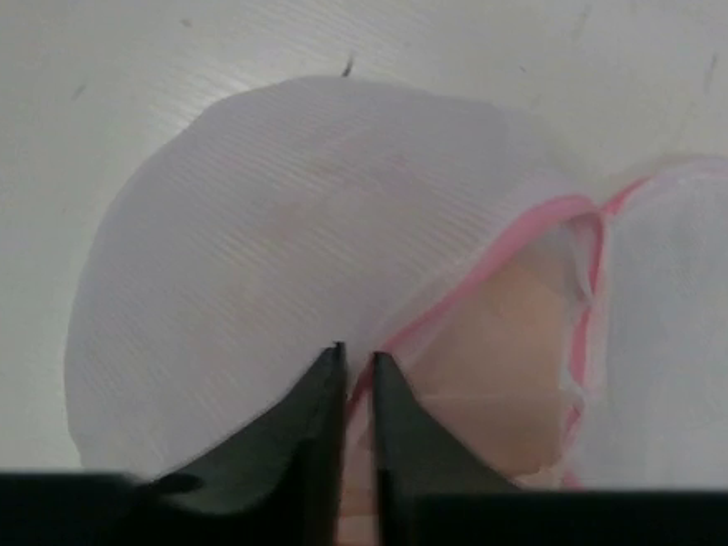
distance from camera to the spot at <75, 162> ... 27.3 cm
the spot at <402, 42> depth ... 28.1 cm
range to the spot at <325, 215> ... 26.9 cm
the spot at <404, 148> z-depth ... 27.6 cm
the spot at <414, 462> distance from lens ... 8.2 cm
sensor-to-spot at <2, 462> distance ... 27.6 cm
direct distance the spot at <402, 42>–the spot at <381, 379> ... 19.7 cm
